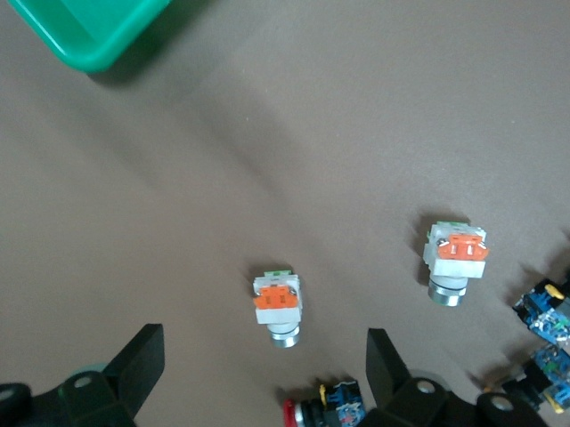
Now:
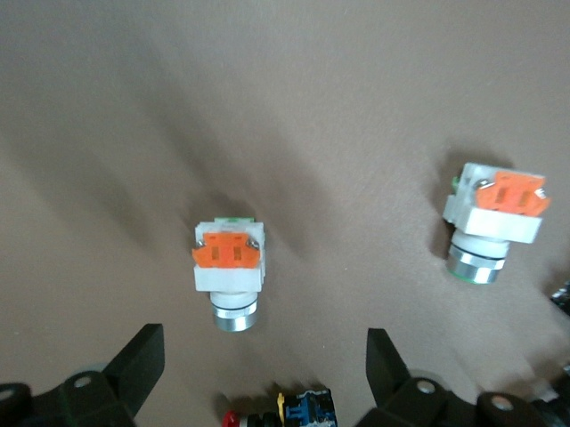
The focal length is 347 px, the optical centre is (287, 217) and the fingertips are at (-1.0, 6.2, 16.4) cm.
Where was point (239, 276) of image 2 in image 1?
[285, 313]
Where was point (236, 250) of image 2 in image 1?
[281, 297]
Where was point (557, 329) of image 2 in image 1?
[520, 328]
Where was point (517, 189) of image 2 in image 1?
[465, 244]
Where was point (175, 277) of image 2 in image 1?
[241, 313]
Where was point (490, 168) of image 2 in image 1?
[448, 229]
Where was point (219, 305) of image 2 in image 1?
[274, 331]
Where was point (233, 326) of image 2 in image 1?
[285, 344]
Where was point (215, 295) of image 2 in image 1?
[270, 326]
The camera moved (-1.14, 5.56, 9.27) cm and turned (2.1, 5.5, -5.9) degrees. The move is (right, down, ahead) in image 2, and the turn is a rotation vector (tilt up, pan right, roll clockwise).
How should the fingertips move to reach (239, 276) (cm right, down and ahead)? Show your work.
Match in image 1: (285, 313)
Lens distortion: small
With the camera's turn undone = (285, 313) rotated by (-2.1, -5.5, 5.9) degrees = (241, 325)
Parallax in y = 325 - 276 = 49 px
Pixels from centre = 325 - 217 = 108 px
Depth = (focal length · move down - pixels from centre · move ahead) / parallax = (347 · 5.56 - 108 · 9.27) / 49 = (1929.32 - 1001.16) / 49 = 928.16 / 49 = 18.9 cm
Right of the camera = (x - centre x) · depth / focal length = (239 - 287) · 18.9 / 347 = -2.6 cm
Down from the camera = (y - centre y) · depth / focal length = (276 - 217) · 18.9 / 347 = 3.2 cm
Offset = (right, down, depth) - fingertips = (-2.6, 3.2, 18.9) - (-1.0, 6.2, 16.4) = (-1.6, -3.0, 2.5) cm
Between the fingers? no
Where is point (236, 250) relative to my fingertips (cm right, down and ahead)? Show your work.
Match in image 1: (281, 297)
Lens distortion: small
With the camera's turn undone = (281, 297) rotated by (-2.1, -5.5, 5.9) degrees = (238, 308)
Parallax in y = 308 - 250 = 58 px
Pixels from centre = 308 - 217 = 91 px
Depth = (focal length · move down - pixels from centre · move ahead) / parallax = (347 · 5.56 - 91 · 9.27) / 58 = (1929.32 - 843.57) / 58 = 1085.75 / 58 = 18.7 cm
Right of the camera = (x - centre x) · depth / focal length = (236 - 287) · 18.7 / 347 = -2.7 cm
Down from the camera = (y - centre y) · depth / focal length = (250 - 217) · 18.7 / 347 = 1.8 cm
Offset = (right, down, depth) - fingertips = (-2.7, 1.8, 18.7) - (-1.0, 6.2, 16.4) = (-1.7, -4.4, 2.3) cm
Between the fingers? no
